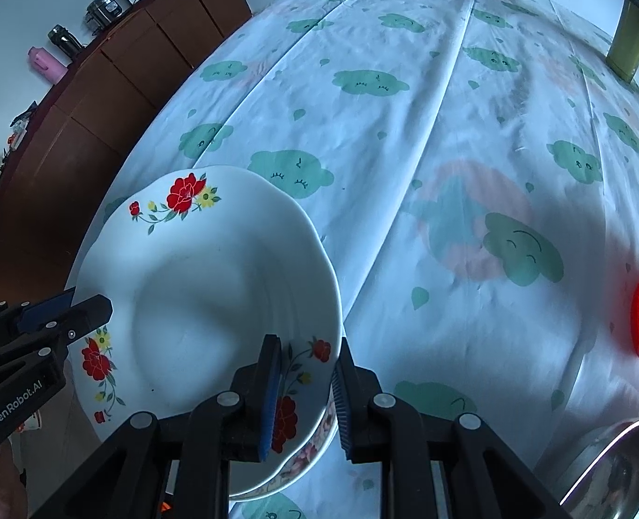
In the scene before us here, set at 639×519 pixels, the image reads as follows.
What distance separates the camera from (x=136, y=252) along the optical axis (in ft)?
0.506

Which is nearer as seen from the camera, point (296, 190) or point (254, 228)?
point (254, 228)

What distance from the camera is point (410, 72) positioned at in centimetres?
22.1

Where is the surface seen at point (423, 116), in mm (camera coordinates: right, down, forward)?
(85, -116, 201)

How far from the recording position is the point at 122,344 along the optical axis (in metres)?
0.145

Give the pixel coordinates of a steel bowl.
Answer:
(615,466)

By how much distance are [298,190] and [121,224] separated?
0.125 m

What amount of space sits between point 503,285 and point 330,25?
34.4cm

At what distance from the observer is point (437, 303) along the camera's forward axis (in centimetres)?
16.0

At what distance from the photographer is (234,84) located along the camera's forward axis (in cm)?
26.6

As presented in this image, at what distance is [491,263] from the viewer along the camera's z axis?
0.523ft

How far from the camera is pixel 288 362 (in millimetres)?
115

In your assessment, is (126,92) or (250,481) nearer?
(250,481)

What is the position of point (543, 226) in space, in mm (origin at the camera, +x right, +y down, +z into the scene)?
(159, -25, 156)

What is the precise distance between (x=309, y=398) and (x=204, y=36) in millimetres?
2310

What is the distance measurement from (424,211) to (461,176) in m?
0.042

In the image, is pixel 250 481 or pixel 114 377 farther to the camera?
pixel 114 377

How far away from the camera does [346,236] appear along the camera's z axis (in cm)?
18.5
